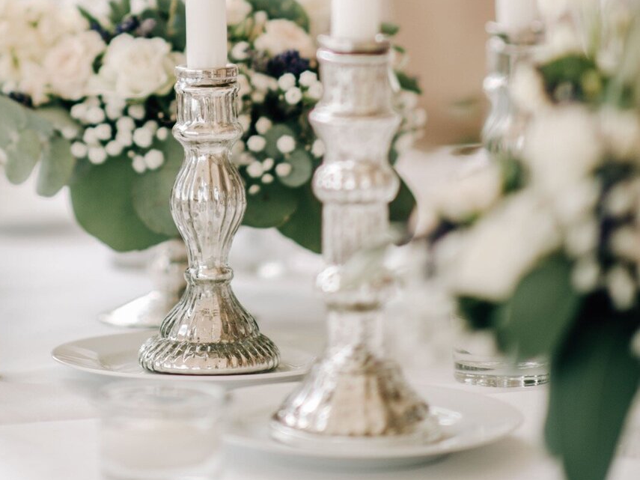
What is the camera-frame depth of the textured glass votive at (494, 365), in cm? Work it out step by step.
Edge pixels: (453, 356), (548, 372)
Real size across the view: about 5.2 cm
Apparent size = sqrt((548 - 453)^2 + (372 - 356)^2) = 96 px
Focal length: about 3310 px
Distance from the camera = focal length * real size / apparent size = 3310 * 5.2 / 96 = 179.3 cm
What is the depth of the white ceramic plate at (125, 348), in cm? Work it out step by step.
Edge pixels: (52, 358), (312, 362)
Real size across the view: about 14.2 cm
Apparent size = sqrt((312 - 52)^2 + (362 - 358)^2) = 260 px
Distance from the camera = focal length * real size / apparent size = 3310 * 14.2 / 260 = 180.8 cm
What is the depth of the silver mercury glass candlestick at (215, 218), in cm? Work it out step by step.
Edge pixels: (209, 67), (209, 375)
Real size across the view: about 16.5 cm
Apparent size = 375 - 67 = 308 px
Distance from the camera = focal length * real size / apparent size = 3310 * 16.5 / 308 = 177.3 cm
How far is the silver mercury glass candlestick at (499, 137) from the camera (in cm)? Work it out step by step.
Edge pixels: (494, 22), (494, 387)
Real size across the view: about 19.9 cm
Apparent size = 387 - 22 = 365 px
Distance from the camera = focal length * real size / apparent size = 3310 * 19.9 / 365 = 180.5 cm
